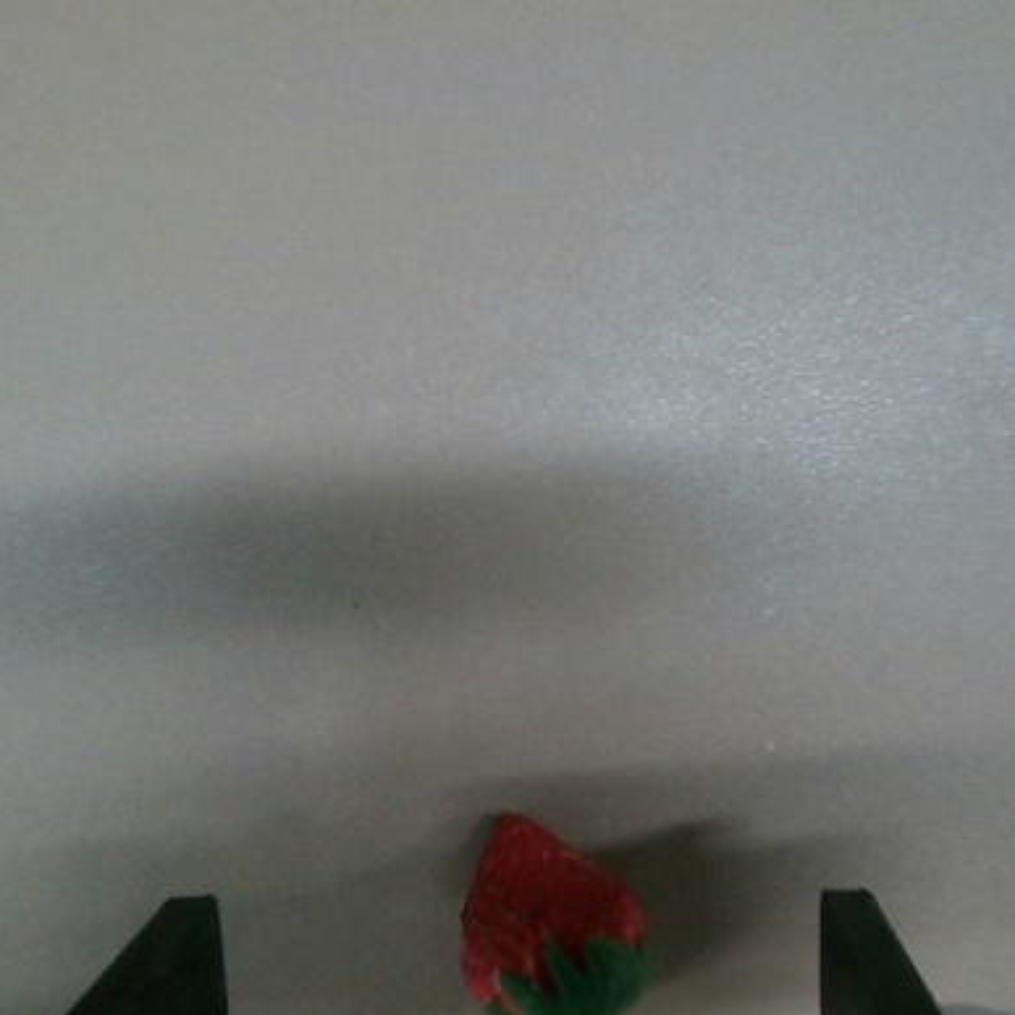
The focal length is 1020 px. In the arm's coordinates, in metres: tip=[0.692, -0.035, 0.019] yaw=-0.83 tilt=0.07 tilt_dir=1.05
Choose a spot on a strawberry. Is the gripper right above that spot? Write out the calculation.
Strawberry: at (546, 942)
Spot straight below the gripper: (527, 905)
Offset right in the picture ~ 0.002 m
Offset up in the picture ~ -0.005 m
Picture right, in the arm's axes = (cos(yaw), sin(yaw)) = (cos(-0.83), sin(-0.83)) = (0.675, -0.738)
Picture up, in the arm's axes = (-sin(yaw), cos(yaw)) = (0.738, 0.675)
Move = offset right * picture right + offset up * picture up = 0.002 * (0.675, -0.738) + (-0.005) * (0.738, 0.675) = (-0.002, -0.005) m
New position = tip + move = (0.692, -0.035) + (-0.002, -0.005) = (0.690, -0.040) m
Distance to move = sqrt((-0.002)**2 + (-0.005)**2) = 0.005 m
Lined up (within 0.02 m)? 0.005 < 0.02, so yes
